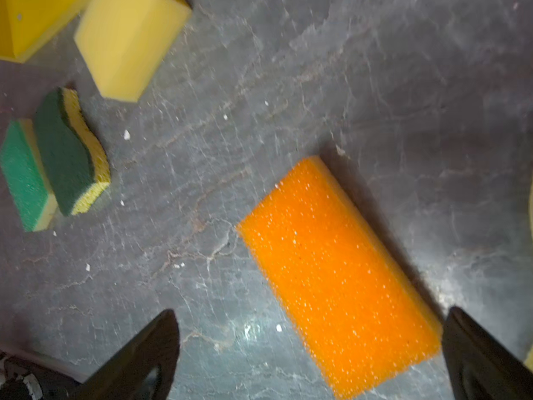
The separation between the fingertips and the orange-topped sponge at <361, 317> measures 6.8 cm.
To center on the bright green sponge at <20, 162>, the arm must translate left.
In the photo, the yellow sponge at <137, 13> is found to the left of the gripper.
The approach-axis offset between the TCP and the bright green sponge at <20, 162> is 24.3 cm.
